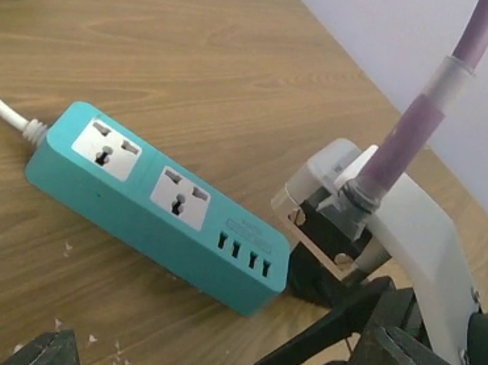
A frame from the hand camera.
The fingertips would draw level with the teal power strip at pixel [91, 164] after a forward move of 0.176 meters.
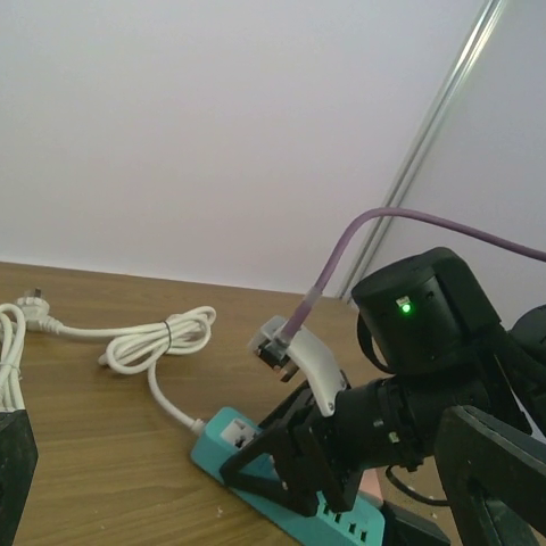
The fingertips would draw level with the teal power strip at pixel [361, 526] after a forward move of 0.152 meters.
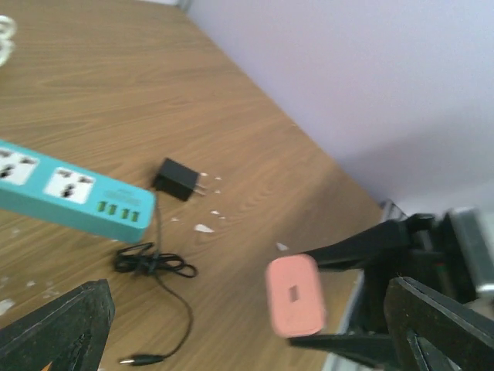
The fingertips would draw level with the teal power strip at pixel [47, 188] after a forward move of 0.168 meters.
